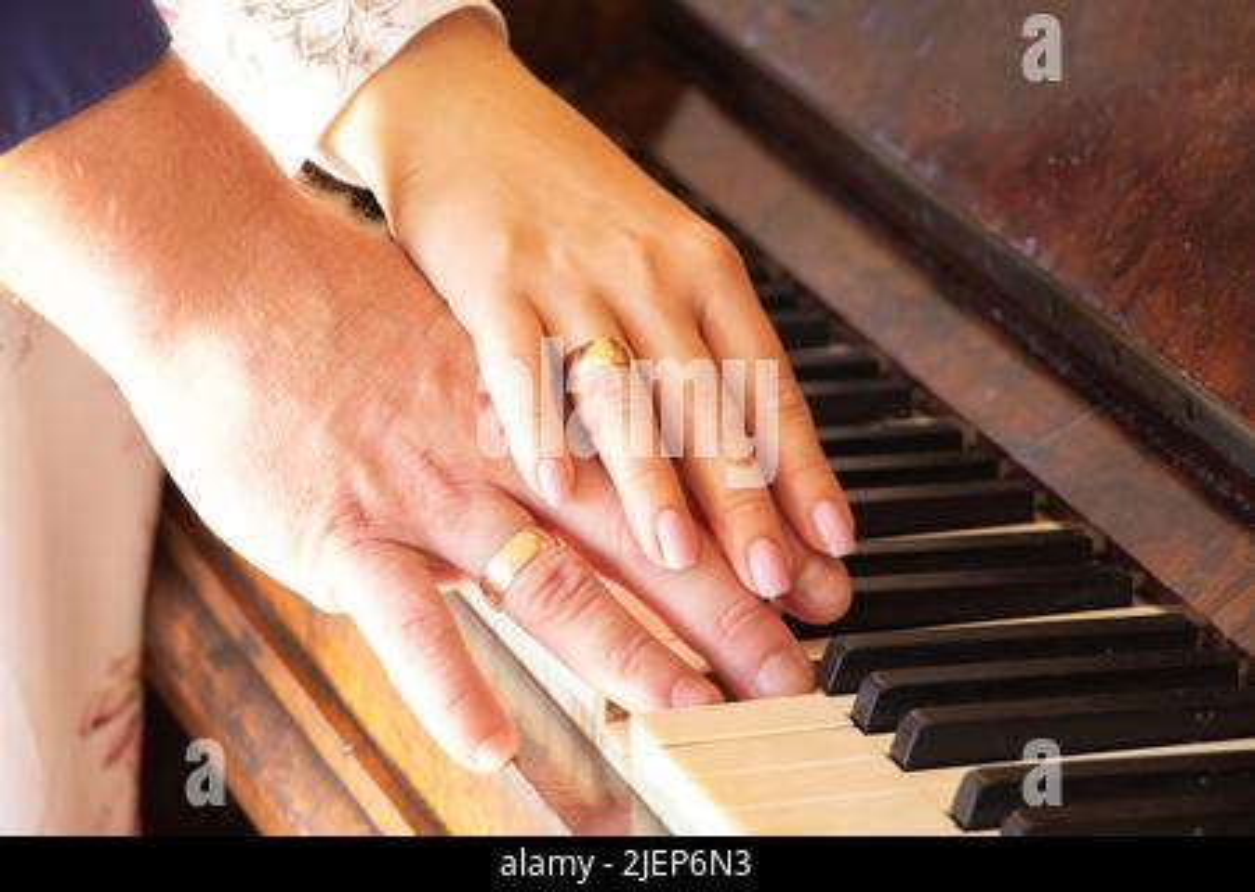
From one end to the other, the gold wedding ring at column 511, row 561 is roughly 1.9 cm.
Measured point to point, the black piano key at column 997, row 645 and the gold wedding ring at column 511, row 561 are 10.9 cm apart.
